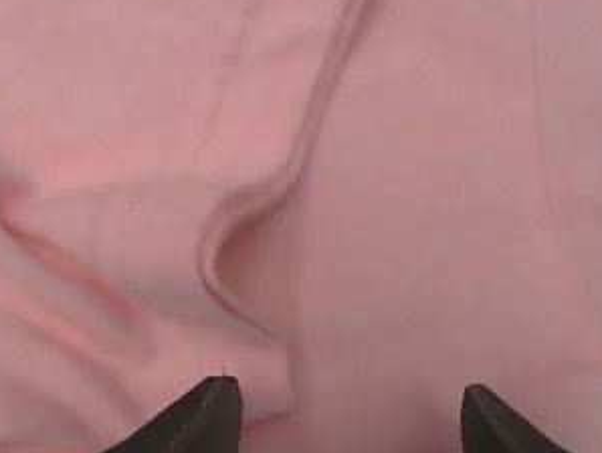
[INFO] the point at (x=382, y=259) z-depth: 0.170 metres
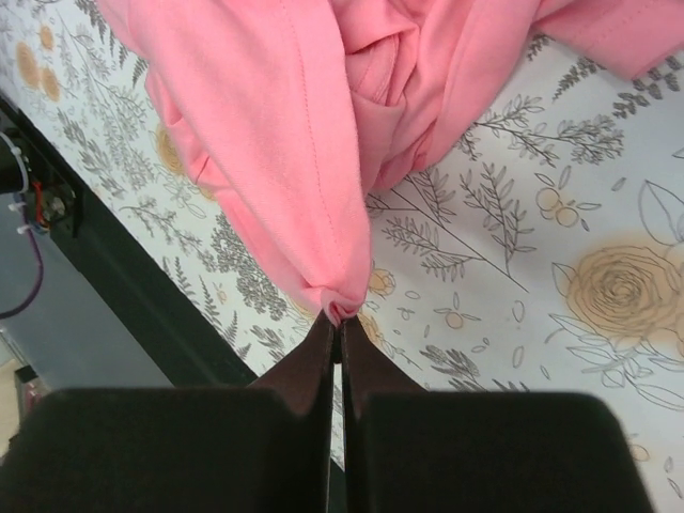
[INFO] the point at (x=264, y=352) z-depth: 0.322 metres
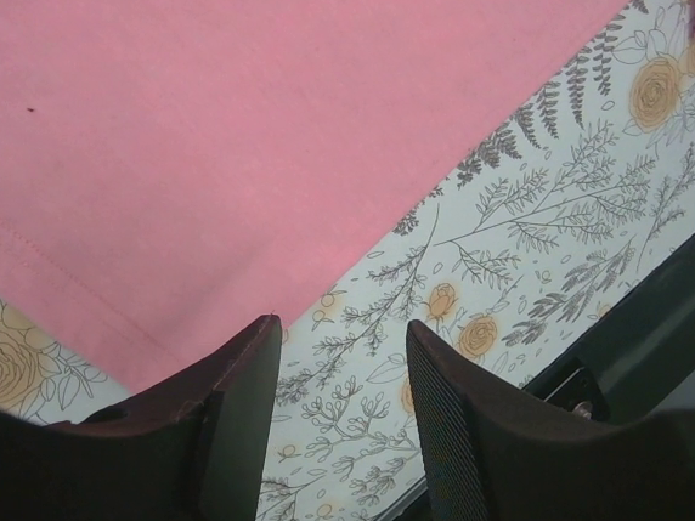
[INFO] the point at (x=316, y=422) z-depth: 0.259 metres
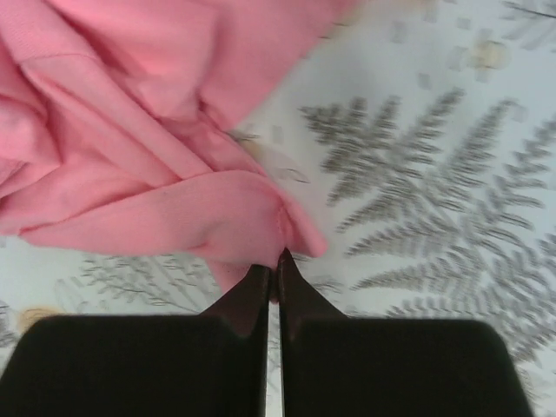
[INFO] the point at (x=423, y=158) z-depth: 0.127 metres
